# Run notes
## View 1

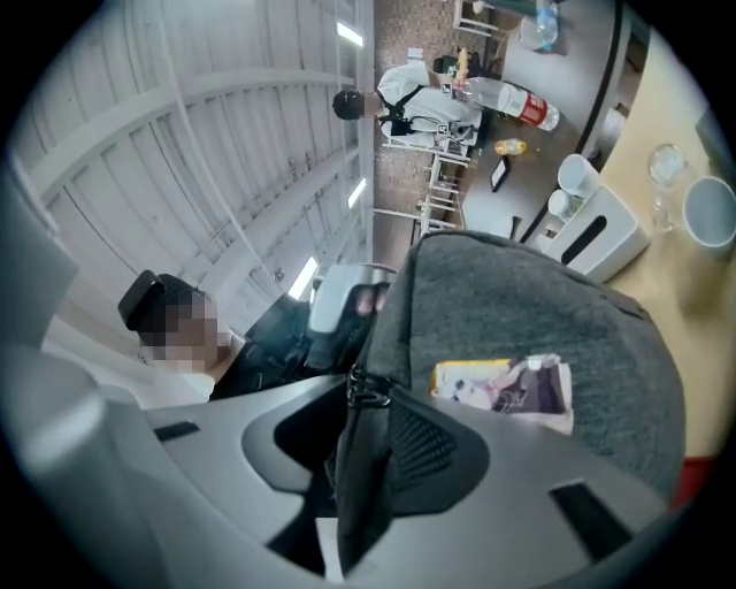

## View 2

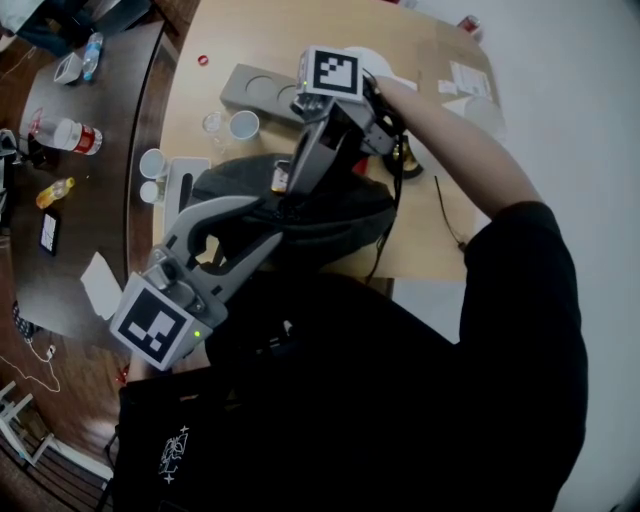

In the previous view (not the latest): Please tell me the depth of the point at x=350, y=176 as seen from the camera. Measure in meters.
Approximately 3.46 m.
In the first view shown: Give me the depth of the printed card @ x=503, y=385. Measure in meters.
The printed card @ x=503, y=385 sits about 0.06 m away.
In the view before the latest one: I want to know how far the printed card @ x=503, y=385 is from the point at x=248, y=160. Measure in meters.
It comes to 2.41 m.
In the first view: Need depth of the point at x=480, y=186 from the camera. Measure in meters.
I'd say 0.88 m.
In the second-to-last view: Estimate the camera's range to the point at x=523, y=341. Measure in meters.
The depth is 0.07 m.
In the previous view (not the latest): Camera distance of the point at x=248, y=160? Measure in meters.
It's about 1.41 m away.
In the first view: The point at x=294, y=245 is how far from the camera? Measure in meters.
It's 2.66 m away.
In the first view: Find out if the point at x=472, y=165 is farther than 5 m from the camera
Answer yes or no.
no
